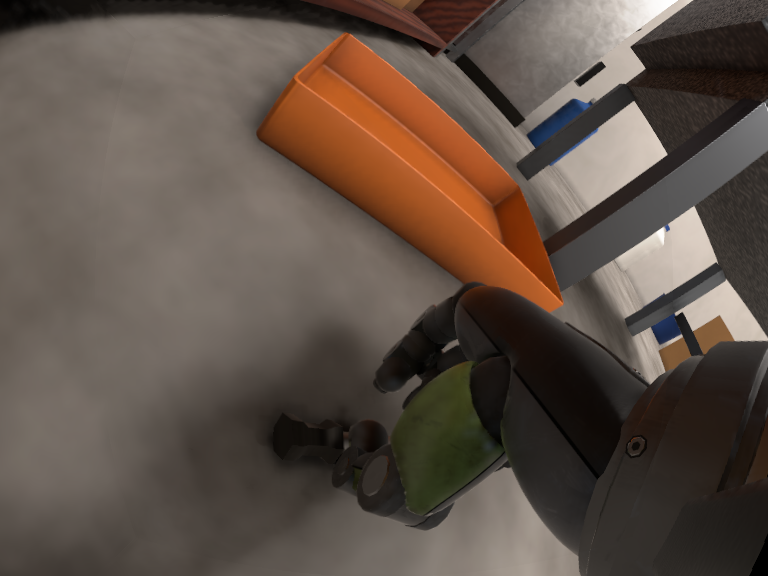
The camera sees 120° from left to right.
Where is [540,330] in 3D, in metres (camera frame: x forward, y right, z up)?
(0.087, 0.040, -0.011)

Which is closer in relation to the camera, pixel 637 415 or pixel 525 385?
pixel 637 415

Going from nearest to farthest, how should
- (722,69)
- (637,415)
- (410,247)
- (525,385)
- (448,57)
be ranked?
(637,415) < (525,385) < (410,247) < (722,69) < (448,57)

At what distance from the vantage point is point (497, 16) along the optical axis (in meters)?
1.419

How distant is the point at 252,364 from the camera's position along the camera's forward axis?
0.555 ft

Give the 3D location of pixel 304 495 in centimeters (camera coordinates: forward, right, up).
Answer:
(15.0, -3.7, -9.7)

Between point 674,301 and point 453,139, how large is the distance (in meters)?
1.100

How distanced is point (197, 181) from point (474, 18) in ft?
4.555

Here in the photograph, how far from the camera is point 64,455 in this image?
89mm

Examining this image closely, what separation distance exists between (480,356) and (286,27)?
54.6 centimetres

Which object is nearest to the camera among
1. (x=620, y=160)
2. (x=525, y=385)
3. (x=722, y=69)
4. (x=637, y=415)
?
(x=637, y=415)

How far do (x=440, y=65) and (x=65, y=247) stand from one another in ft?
4.713

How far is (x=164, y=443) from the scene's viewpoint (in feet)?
0.397

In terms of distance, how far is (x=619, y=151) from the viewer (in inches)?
87.53

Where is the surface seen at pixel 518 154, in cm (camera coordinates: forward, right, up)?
(123.0, 49.4, 49.0)

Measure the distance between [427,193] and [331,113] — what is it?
0.323 ft

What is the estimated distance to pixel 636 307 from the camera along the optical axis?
191.4 cm

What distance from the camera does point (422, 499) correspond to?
0.087 meters

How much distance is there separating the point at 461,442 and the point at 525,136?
90.95 inches

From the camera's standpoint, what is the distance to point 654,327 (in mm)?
2222

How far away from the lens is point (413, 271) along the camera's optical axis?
1.021 feet

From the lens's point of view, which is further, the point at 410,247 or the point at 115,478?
the point at 410,247
